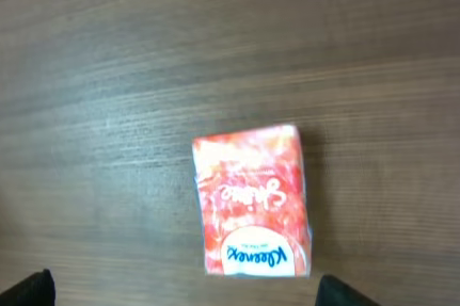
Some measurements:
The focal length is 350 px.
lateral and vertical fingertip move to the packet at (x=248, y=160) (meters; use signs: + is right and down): (0.03, 0.00)
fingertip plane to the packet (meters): 0.09
